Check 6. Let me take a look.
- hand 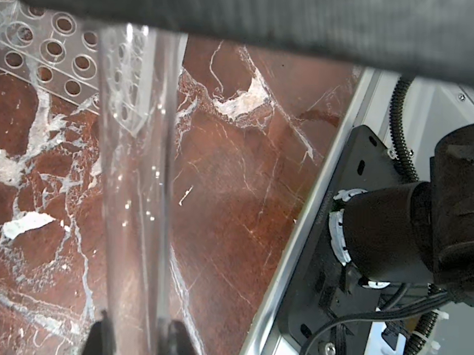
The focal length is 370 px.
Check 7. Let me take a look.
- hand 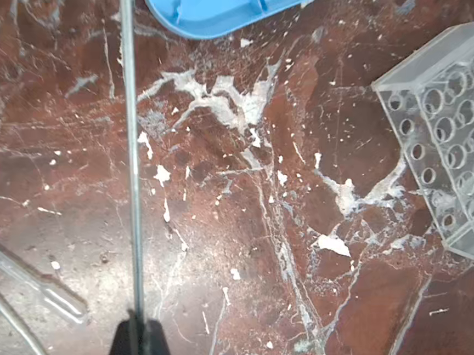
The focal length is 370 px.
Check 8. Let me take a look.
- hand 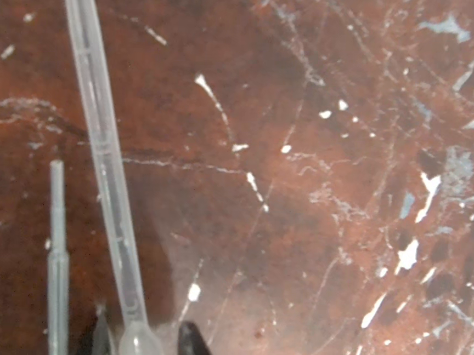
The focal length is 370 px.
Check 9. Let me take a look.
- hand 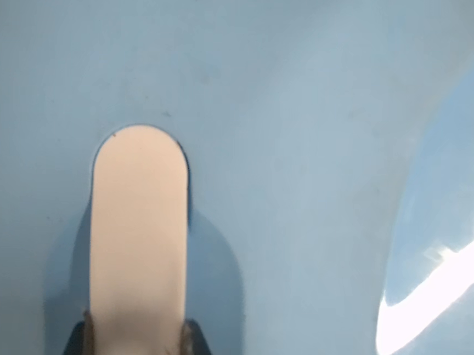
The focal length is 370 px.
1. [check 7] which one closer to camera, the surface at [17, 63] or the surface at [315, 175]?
surface at [17, 63]
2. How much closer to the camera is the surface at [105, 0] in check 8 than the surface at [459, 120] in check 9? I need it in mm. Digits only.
29
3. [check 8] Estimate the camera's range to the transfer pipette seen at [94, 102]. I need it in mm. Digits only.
75
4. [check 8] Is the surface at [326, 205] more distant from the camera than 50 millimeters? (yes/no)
Yes
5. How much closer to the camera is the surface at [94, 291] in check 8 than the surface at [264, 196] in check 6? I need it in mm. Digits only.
211
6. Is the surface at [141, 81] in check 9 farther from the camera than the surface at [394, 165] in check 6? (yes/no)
No
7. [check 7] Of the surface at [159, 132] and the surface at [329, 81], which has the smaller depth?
surface at [159, 132]
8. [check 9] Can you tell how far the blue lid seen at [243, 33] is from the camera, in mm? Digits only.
88
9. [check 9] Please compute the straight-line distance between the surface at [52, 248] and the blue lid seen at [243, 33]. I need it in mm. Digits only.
69
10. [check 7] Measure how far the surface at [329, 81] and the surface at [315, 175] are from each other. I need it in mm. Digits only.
60
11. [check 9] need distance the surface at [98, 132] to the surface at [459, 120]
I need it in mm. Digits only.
84
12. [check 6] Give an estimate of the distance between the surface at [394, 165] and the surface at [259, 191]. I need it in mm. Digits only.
163
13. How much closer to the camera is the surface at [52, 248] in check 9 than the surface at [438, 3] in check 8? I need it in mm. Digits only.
31
